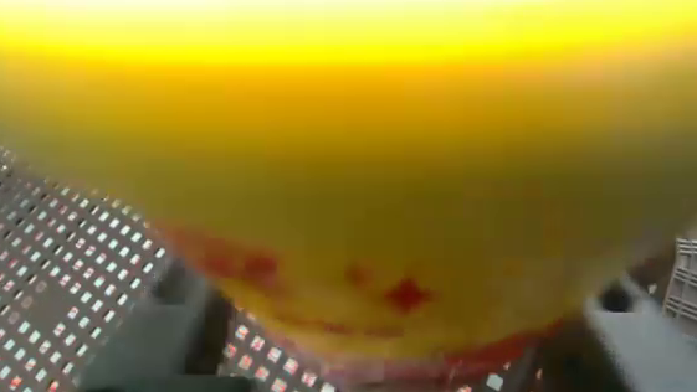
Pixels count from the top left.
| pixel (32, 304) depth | 260 mm |
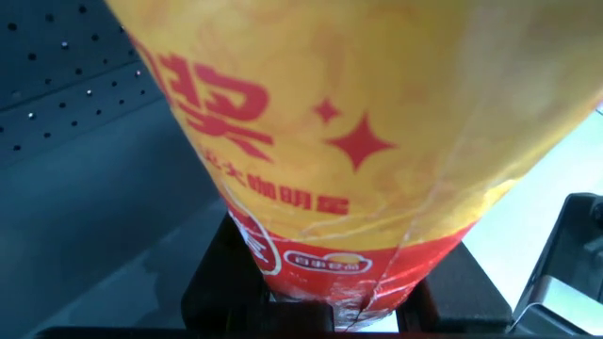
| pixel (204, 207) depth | 351 mm |
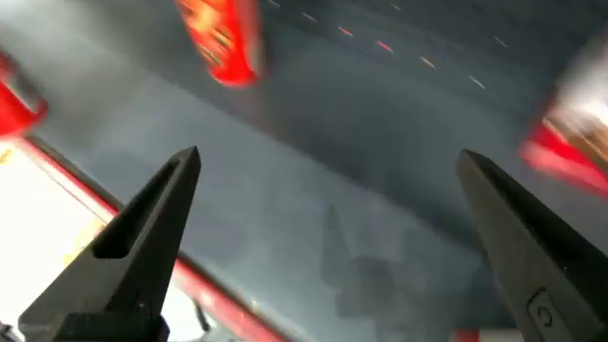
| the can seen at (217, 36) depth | 334 mm |
